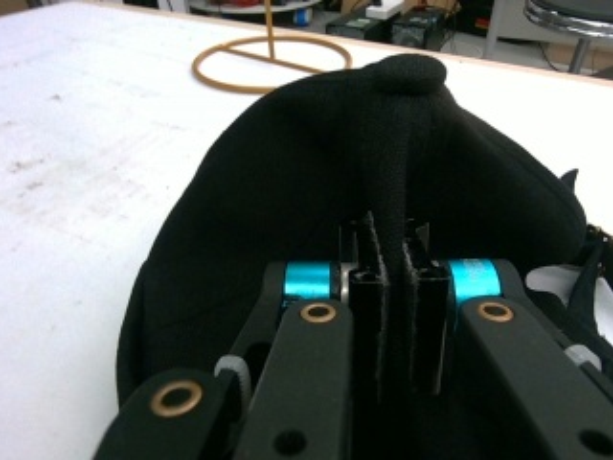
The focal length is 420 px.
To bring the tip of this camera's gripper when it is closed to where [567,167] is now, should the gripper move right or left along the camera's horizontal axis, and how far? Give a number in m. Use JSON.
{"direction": "right", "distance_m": 0.159}

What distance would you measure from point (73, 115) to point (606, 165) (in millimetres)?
400

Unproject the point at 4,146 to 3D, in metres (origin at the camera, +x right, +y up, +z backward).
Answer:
(-0.213, 0.059, -0.310)

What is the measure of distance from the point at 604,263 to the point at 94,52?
0.511 meters

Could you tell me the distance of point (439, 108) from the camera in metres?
0.112

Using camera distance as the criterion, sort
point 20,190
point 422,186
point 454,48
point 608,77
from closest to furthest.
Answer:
point 422,186, point 20,190, point 608,77, point 454,48

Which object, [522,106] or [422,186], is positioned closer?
[422,186]

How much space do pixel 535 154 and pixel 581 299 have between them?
140 mm

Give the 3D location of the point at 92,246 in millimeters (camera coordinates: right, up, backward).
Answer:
(-110, -8, -224)

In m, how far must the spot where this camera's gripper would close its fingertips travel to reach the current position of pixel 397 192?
0.019

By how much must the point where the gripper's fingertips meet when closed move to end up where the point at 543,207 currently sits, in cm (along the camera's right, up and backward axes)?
(5.9, 1.3, -1.7)

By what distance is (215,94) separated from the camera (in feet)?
1.215

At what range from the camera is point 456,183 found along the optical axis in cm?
12.5

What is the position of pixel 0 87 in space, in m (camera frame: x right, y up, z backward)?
(-0.277, 0.130, -0.398)

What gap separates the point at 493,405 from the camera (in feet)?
0.193

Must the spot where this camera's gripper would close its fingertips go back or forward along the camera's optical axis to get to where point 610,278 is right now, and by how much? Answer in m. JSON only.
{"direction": "forward", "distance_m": 0.073}

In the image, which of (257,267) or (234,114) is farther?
(234,114)

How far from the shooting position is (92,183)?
0.882ft

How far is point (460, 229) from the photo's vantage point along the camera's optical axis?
0.135 meters

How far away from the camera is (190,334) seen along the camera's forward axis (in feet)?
0.503

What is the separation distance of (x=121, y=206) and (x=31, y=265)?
5.5 centimetres

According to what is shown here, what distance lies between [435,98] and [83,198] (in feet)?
0.730

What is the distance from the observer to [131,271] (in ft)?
0.685

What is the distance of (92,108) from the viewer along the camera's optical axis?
35.5 centimetres

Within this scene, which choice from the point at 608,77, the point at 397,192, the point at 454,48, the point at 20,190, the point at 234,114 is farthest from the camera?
the point at 454,48

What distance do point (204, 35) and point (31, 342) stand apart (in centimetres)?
43.2

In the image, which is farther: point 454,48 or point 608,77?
point 454,48
